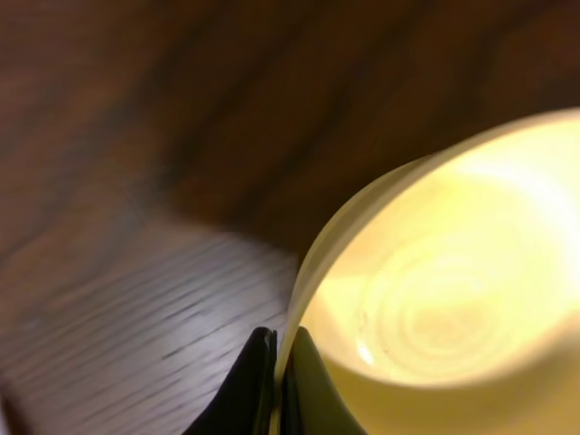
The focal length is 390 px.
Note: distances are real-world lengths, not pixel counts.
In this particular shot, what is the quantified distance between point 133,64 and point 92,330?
0.085 meters

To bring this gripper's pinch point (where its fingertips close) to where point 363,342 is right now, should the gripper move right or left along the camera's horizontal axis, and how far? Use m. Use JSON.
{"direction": "right", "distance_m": 0.026}

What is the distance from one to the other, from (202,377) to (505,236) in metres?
0.105

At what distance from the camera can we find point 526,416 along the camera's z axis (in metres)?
0.126

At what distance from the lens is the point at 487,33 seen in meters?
0.107

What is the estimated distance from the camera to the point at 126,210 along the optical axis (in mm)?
116

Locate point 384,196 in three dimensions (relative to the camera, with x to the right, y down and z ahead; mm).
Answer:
(26, -6, 108)

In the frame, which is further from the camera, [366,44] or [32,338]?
[32,338]

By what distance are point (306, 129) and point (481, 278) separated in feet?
0.217

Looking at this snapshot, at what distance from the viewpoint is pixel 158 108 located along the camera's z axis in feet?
0.356

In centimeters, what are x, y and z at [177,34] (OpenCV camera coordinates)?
(-3.1, -4.9, 10.4)

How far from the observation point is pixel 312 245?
0.120 metres

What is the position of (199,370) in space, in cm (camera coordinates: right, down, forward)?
(-3.0, 5.2, 13.1)

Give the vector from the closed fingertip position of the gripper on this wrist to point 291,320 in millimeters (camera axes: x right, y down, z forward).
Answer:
(4, -8, 6)

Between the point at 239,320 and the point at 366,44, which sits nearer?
the point at 366,44

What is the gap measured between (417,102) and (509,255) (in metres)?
0.051

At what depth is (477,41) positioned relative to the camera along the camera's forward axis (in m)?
0.107

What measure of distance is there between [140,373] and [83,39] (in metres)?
0.105

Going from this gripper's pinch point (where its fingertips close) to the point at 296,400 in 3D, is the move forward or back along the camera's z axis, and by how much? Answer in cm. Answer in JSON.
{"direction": "back", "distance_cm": 3.4}

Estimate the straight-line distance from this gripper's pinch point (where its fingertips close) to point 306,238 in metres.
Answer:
0.039

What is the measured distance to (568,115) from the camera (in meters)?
0.108

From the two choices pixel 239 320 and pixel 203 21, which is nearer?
pixel 203 21

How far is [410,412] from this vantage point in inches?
4.81

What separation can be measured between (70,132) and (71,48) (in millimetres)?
23

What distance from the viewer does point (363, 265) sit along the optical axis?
4.40 inches
